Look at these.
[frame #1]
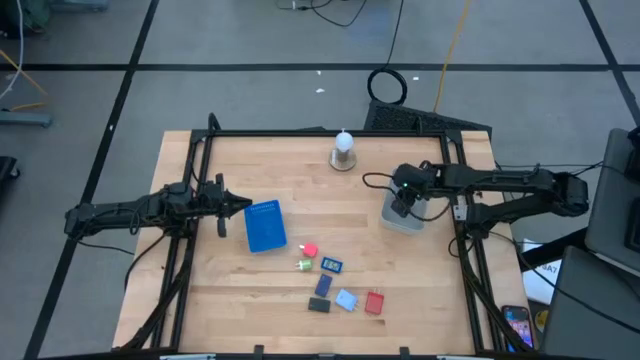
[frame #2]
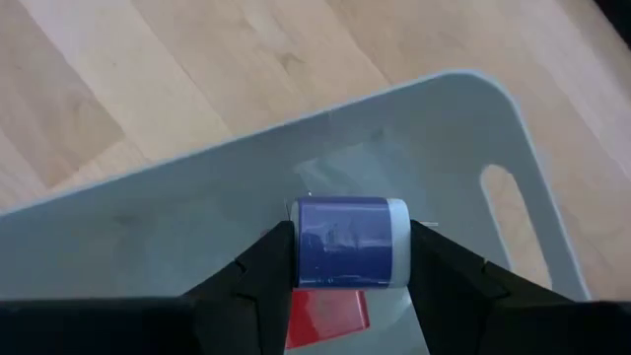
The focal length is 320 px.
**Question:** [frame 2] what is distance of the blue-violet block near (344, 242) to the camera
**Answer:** Roughly 9.1 cm.

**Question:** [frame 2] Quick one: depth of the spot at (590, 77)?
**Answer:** Roughly 22.2 cm.

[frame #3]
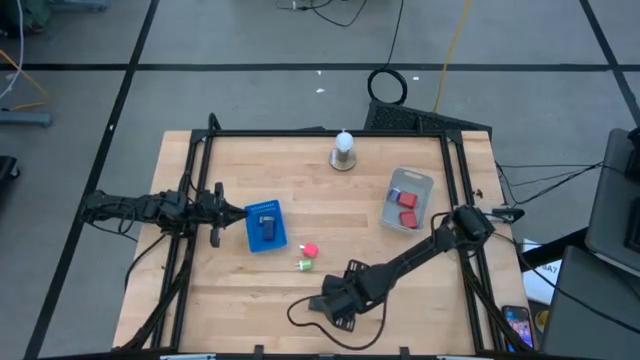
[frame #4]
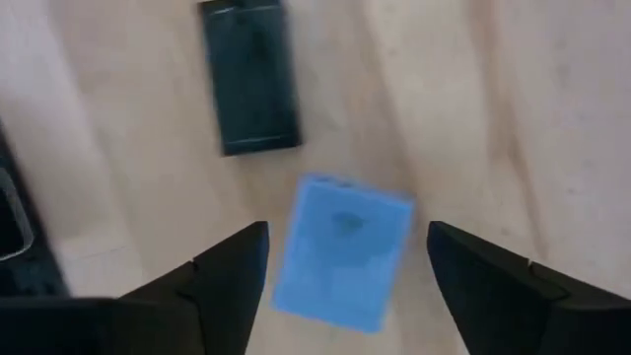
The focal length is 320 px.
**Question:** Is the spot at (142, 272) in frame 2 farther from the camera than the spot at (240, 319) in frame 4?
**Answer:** Yes.

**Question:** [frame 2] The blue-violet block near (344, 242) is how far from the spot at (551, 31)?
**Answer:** Roughly 23.6 cm.

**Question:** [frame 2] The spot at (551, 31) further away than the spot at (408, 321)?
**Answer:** Yes.

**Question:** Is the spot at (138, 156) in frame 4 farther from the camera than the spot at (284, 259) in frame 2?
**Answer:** Yes.

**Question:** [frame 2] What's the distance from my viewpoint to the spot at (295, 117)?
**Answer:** Roughly 18.9 cm.

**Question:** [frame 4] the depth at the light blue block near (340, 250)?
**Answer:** Roughly 11.3 cm.

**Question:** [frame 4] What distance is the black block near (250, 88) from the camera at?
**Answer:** Roughly 11.9 cm.

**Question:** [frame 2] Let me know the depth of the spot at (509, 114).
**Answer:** Roughly 20.8 cm.

